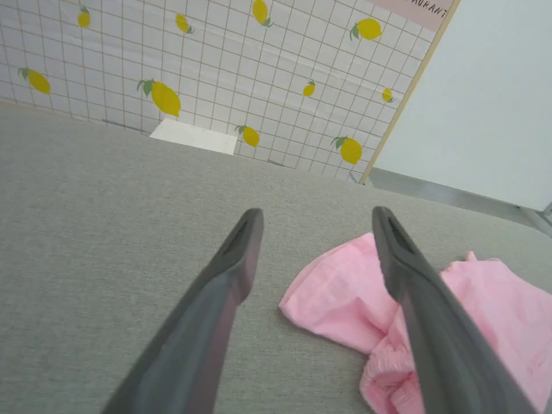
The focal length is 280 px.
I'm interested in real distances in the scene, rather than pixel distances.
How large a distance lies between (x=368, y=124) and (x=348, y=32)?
27.3cm

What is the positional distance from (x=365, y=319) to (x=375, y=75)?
2.460ft

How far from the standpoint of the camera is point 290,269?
263 millimetres

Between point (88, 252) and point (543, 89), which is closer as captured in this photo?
point (88, 252)

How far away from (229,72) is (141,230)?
0.651 metres

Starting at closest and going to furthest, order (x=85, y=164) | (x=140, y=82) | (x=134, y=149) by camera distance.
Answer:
1. (x=85, y=164)
2. (x=134, y=149)
3. (x=140, y=82)

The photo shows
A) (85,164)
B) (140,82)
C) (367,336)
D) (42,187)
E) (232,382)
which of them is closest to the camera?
(232,382)

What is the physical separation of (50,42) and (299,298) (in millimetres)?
925

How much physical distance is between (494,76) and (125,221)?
125.1 cm

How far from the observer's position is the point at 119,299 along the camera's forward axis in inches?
8.20

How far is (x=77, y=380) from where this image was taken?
16.9cm

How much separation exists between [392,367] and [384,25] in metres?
0.803

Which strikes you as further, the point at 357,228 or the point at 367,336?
the point at 357,228

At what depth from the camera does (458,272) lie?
273 mm

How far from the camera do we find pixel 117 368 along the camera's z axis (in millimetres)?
178

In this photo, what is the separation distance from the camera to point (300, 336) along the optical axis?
218mm

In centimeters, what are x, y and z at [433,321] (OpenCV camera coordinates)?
(3.6, 2.6, 6.1)

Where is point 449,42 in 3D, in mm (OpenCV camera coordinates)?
(586, -560, 866)

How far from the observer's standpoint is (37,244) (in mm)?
226

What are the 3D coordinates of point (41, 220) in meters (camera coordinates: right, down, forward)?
(-0.190, 0.011, 0.243)

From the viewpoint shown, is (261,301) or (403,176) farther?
(403,176)

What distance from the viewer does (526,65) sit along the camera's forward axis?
89.7 centimetres

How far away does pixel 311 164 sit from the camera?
0.957m
